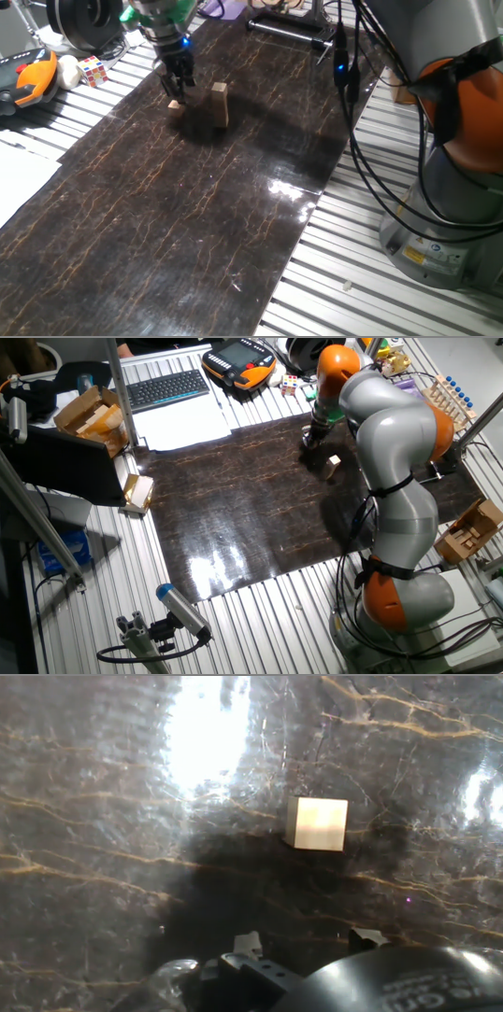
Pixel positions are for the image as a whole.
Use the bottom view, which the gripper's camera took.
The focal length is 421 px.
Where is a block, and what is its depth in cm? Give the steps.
Pixel: (316, 824)
Endpoints: (286, 821), (346, 826)
Span in pixels = sqrt((346 - 286)^2 + (826 - 821)^2) = 60 px
Actual span: about 3.6 cm
Depth = focal length * actual span / span in pixels = 421 * 3.6 / 60 = 25.3 cm
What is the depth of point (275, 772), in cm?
27.1
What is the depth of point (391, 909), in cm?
28.8
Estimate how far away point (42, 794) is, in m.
0.265
